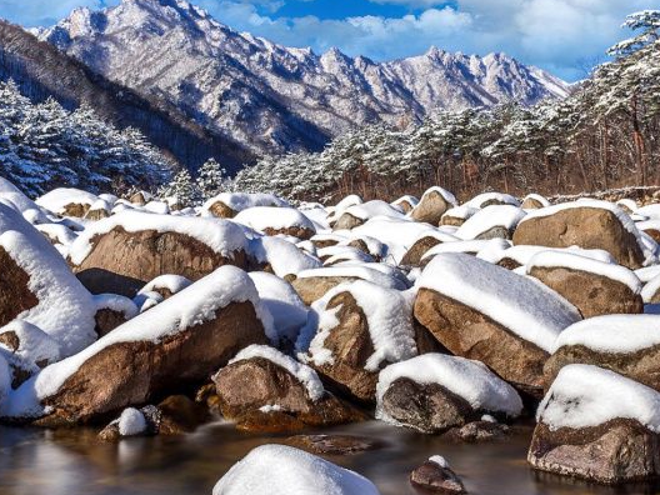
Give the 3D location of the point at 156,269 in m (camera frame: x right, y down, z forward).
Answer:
(-3.24, 0.41, 13.63)

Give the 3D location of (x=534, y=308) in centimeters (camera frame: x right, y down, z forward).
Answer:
(285, 86, 1074)

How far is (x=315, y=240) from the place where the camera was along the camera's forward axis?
19889 mm

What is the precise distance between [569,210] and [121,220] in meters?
10.0

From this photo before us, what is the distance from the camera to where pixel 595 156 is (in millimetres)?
62806

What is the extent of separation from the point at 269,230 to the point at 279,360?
475 inches

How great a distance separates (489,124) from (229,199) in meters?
44.0

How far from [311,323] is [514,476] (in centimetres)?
406

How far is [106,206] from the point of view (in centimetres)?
2669

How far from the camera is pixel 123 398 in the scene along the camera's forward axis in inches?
381

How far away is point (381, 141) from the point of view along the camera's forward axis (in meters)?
74.4

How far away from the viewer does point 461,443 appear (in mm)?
9335

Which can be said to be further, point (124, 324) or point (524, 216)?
point (524, 216)

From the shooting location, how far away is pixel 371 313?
10.9m

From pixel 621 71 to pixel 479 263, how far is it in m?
39.8

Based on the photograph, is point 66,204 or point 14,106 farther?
point 14,106

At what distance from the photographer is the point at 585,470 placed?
26.1 ft

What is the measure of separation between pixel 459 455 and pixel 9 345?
638 cm

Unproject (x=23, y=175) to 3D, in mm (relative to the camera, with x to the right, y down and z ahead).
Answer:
(-26439, -6185, 61830)

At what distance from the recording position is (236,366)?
33.2ft

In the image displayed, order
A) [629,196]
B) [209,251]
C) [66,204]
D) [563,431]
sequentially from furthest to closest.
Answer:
[629,196] > [66,204] > [209,251] > [563,431]

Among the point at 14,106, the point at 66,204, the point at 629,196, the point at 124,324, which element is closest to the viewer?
the point at 124,324
